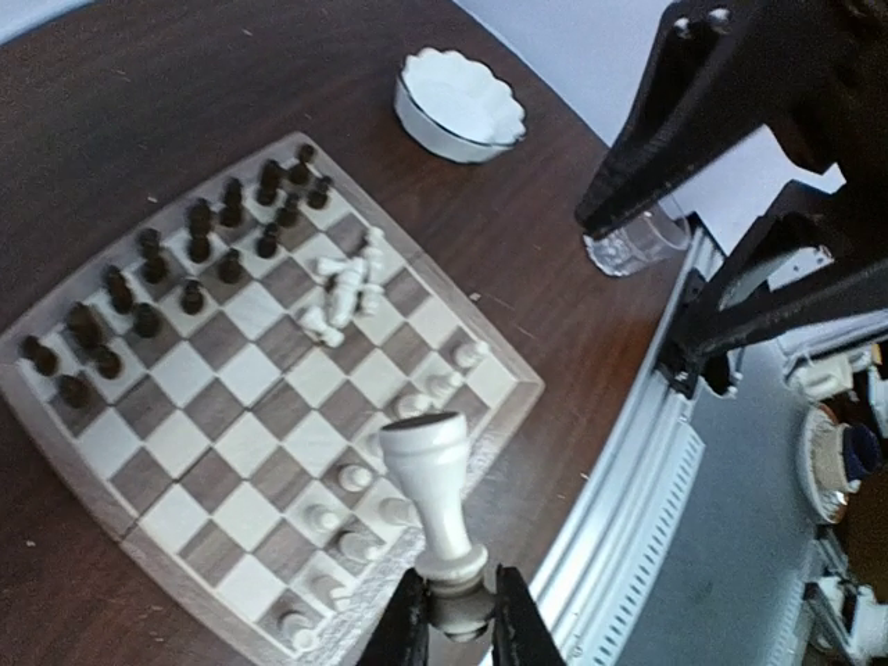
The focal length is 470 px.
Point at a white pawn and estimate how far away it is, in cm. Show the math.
Position in the image: (312, 319)
Edges: (305, 312), (339, 345)
Span in pixels = sqrt((339 - 305)**2 + (345 - 312)**2) = 47 px
Real span ~ 3.0 cm
Depth = focal length * real span / span in pixels = 470 * 3.0 / 47 = 30.0 cm
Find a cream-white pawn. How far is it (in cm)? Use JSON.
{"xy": [355, 477], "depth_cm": 26.9}
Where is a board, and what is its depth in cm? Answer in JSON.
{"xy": [201, 454], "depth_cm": 23.5}
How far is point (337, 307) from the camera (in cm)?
28.9
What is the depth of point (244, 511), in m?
0.237
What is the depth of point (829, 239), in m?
0.108
